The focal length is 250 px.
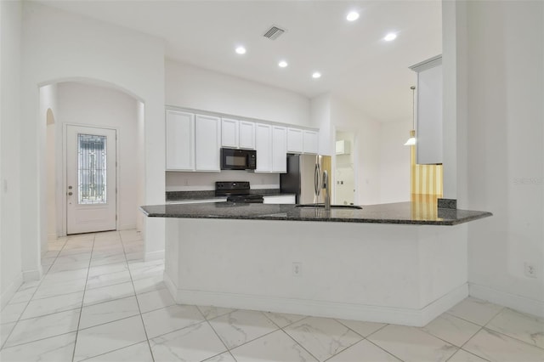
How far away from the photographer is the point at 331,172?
5.56 m

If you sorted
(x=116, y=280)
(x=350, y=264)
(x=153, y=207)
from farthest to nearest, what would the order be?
(x=116, y=280)
(x=153, y=207)
(x=350, y=264)

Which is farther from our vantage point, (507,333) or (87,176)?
(87,176)

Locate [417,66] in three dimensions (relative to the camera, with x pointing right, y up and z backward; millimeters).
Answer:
(1529, 1199, -2641)

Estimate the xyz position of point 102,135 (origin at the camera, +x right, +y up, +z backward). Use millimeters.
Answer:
(-3635, 975, -5398)

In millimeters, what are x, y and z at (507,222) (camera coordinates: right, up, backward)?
(2085, -366, -2234)

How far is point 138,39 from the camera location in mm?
3449

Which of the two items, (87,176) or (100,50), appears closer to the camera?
(100,50)

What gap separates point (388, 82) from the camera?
511cm

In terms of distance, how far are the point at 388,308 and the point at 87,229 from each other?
19.0 ft

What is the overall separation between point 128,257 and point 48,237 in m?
2.35

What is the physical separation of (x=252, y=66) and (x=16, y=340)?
14.6 feet

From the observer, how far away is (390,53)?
4.21 m

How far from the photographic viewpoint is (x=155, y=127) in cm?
356

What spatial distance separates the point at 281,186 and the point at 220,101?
7.09ft

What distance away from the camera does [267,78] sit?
504cm

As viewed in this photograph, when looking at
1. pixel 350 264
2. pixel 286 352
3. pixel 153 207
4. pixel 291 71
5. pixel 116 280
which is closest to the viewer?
pixel 286 352

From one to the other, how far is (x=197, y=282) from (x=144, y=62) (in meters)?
3.06

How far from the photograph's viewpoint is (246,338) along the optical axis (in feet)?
5.73

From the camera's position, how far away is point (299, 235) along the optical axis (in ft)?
6.73

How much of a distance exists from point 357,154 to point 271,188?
8.08 ft

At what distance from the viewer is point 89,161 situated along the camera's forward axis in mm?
5324
